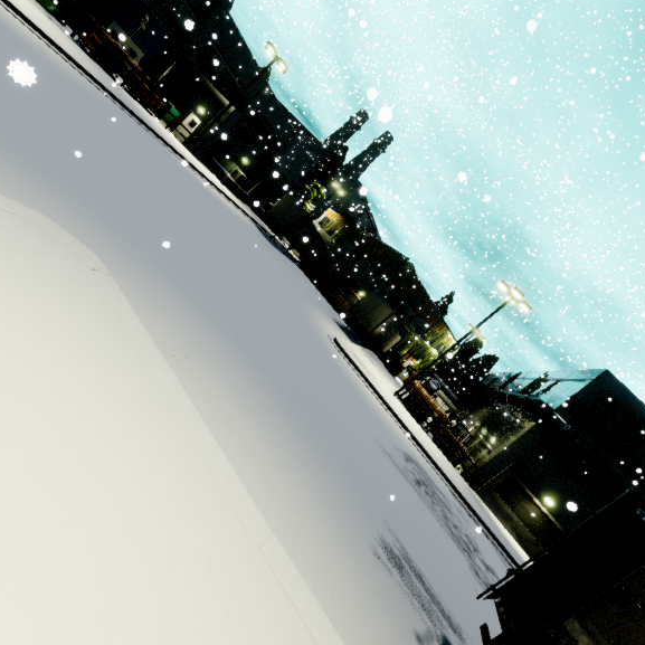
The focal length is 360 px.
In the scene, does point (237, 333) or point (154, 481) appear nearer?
point (154, 481)

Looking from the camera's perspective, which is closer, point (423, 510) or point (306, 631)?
point (306, 631)

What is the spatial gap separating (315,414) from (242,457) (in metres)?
4.17

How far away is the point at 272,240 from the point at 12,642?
3502 centimetres

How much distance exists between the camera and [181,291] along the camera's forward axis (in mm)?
7976

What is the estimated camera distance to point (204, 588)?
3028mm

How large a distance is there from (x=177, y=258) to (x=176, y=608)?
8.03 m

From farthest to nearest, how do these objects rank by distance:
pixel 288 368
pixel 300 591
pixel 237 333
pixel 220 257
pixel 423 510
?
pixel 220 257, pixel 423 510, pixel 288 368, pixel 237 333, pixel 300 591

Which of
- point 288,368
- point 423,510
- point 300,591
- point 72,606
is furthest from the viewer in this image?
point 423,510

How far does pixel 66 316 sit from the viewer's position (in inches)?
159

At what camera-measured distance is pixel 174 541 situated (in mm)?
3130

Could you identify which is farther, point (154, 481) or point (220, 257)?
point (220, 257)

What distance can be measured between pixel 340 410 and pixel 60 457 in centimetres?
920

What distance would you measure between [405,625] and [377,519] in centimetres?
215

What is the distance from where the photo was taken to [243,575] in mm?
3448

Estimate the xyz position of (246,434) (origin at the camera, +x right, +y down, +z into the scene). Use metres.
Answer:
(-1.24, 1.83, 5.87)

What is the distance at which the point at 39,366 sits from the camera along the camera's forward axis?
10.8 feet

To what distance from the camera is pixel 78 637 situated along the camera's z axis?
2.16 metres

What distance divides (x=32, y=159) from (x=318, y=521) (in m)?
8.28

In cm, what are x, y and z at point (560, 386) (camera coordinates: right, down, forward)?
(1766, 473, 2627)

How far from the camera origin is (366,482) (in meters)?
8.77

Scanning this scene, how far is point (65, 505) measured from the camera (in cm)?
263

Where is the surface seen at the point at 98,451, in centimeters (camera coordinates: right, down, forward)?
(-196, 113, 316)
